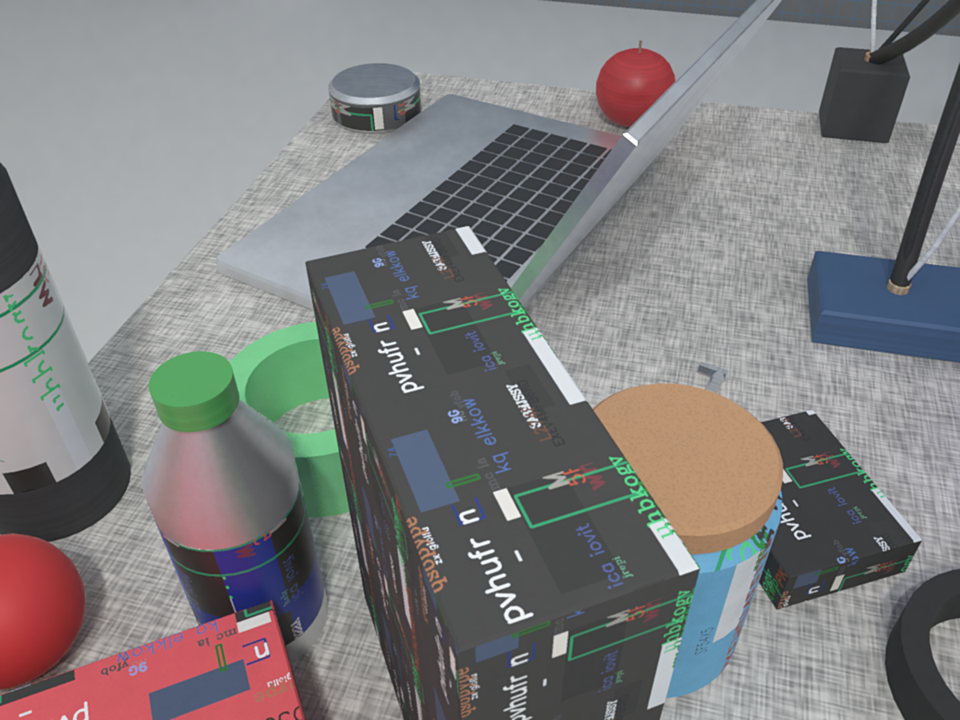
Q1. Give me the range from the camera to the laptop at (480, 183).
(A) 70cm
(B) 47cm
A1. (A)

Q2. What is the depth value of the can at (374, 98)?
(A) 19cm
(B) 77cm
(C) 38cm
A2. (B)

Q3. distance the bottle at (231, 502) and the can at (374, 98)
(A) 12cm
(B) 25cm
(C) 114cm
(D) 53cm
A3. (D)

